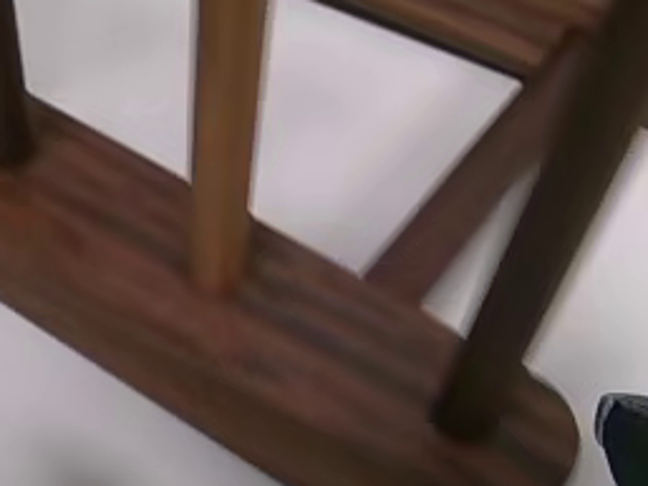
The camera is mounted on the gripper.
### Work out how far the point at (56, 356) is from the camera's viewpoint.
The depth is 15.2 cm.

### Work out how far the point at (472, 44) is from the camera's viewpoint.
The depth is 20.9 cm.

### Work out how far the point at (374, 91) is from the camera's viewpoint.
The depth is 20.0 cm.

